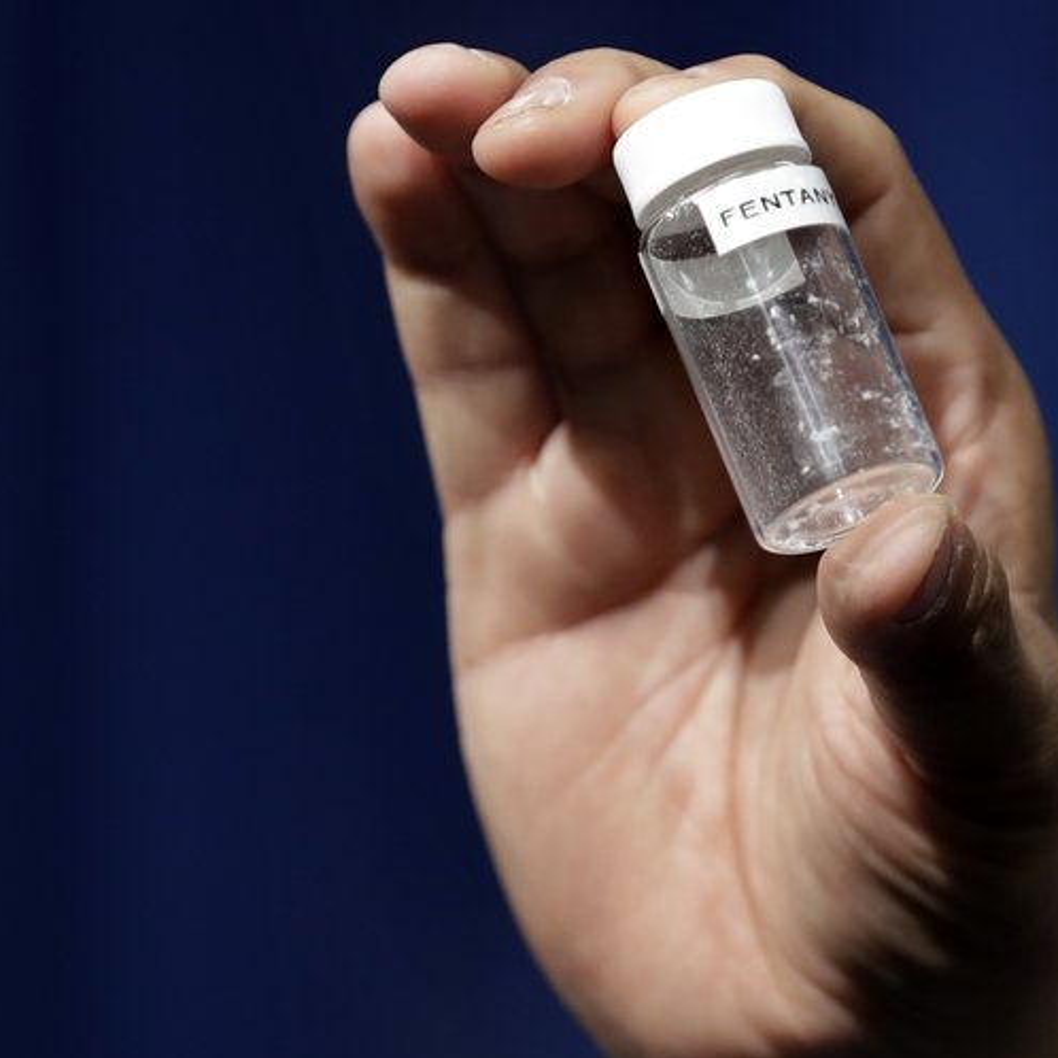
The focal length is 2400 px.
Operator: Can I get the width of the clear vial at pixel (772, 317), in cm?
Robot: ~2.6cm
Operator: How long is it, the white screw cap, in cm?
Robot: ~2.4cm
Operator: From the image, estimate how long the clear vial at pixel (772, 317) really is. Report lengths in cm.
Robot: ~6.1cm
